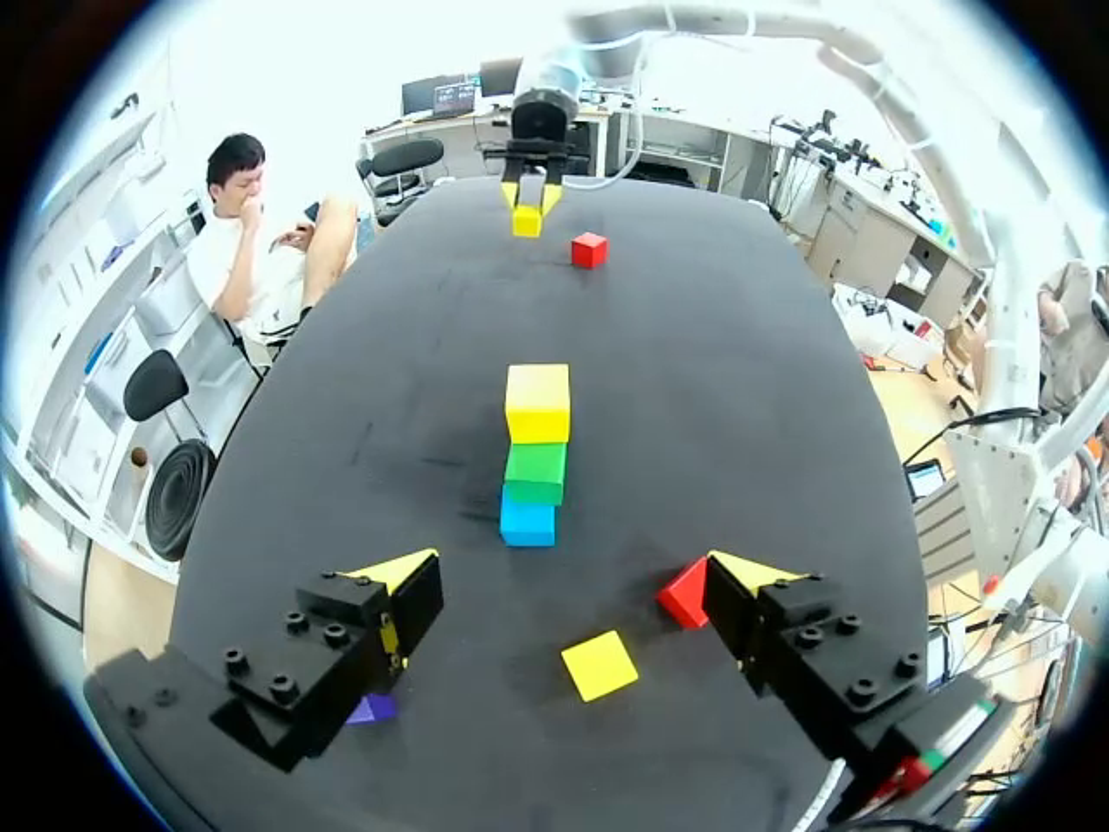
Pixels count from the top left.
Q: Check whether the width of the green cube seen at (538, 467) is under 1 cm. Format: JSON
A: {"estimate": false}
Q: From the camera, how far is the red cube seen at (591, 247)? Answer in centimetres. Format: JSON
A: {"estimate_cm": 37.4}
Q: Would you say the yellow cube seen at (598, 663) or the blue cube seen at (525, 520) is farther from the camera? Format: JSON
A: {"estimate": "blue cube"}
